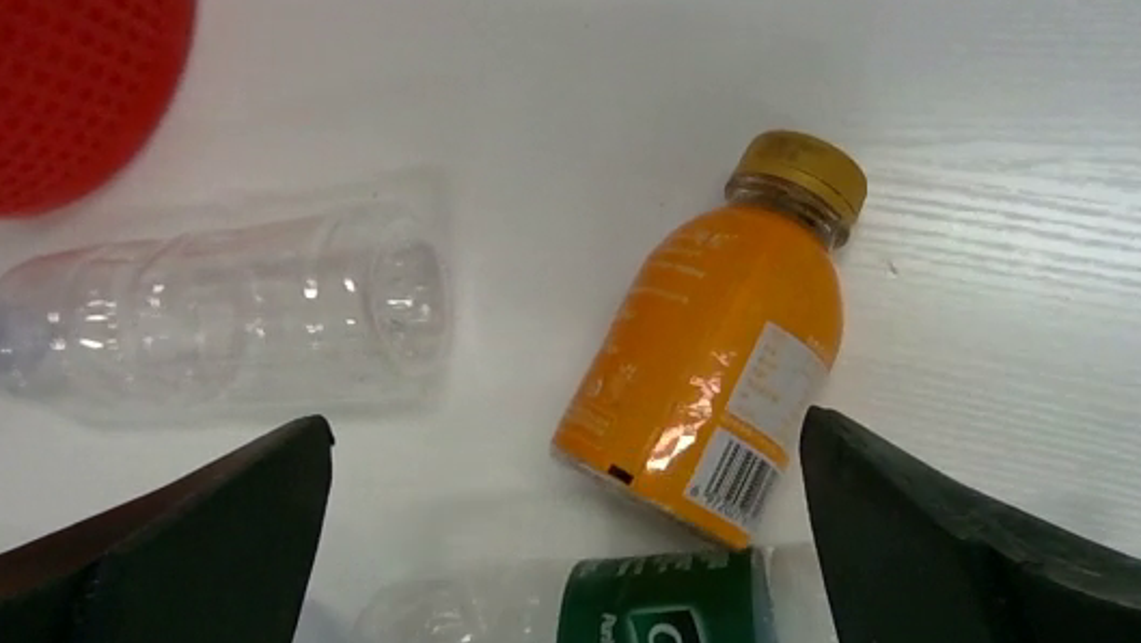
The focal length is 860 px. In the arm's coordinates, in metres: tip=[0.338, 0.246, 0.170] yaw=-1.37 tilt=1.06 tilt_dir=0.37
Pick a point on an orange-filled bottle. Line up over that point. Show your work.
Orange-filled bottle: at (708, 370)
Where the gripper would land: (656, 439)
Offset right in the image ≈ 0.014 m
Offset up in the image ≈ 0.018 m
Image right, in the arm's axes = (cos(yaw), sin(yaw)) = (cos(-1.37), sin(-1.37)) = (0.199, -0.980)
Image up, in the arm's axes = (-sin(yaw), cos(yaw)) = (0.980, 0.199)
Move = offset right × image right + offset up × image up = 0.014 × (0.199, -0.980) + 0.018 × (0.980, 0.199) = (0.020, -0.010) m
Goal = tip + move = (0.338, 0.246) + (0.020, -0.010) = (0.358, 0.236) m
Distance to move = √(0.020² + (-0.010)²) = 0.022 m
Lined up already (within 0.02 m)? 0.022 ≥ 0.02, so no
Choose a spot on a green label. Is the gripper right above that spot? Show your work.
Green label: at (665, 639)
Where the gripper would land: (656, 439)
Offset right in the image ≈ -0.001 m
Offset up in the image ≈ -0.052 m
Image right, in the arm's axes = (cos(yaw), sin(yaw)) = (cos(-1.37), sin(-1.37)) = (0.199, -0.980)
Image up, in the arm's axes = (-sin(yaw), cos(yaw)) = (0.980, 0.199)
Move = offset right × image right + offset up × image up = -0.001 × (0.199, -0.980) + (-0.052) × (0.980, 0.199) = (-0.051, -0.009) m
Goal = tip + move = (0.338, 0.246) + (-0.051, -0.009) = (0.287, 0.237) m
Distance to move = √((-0.051)² + (-0.009)²) = 0.052 m
Lined up (within 0.02 m)? 0.052 ≥ 0.02, so no
